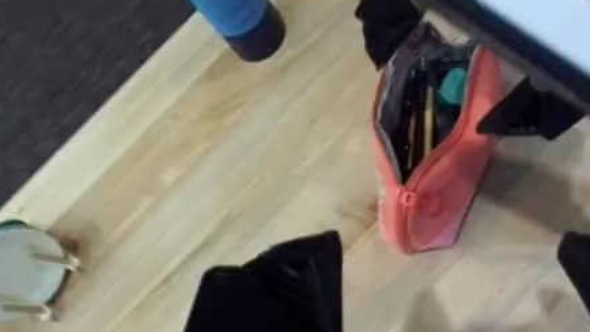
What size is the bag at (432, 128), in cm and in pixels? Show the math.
Actual size ≈ 22.4 cm
Edge pixels: (417, 251), (443, 42)
Apparent size = √((443 − 417)² + (251 − 42)²) = 211 px
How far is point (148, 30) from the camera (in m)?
1.902
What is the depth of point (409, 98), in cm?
52.0
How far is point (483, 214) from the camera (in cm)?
50.0
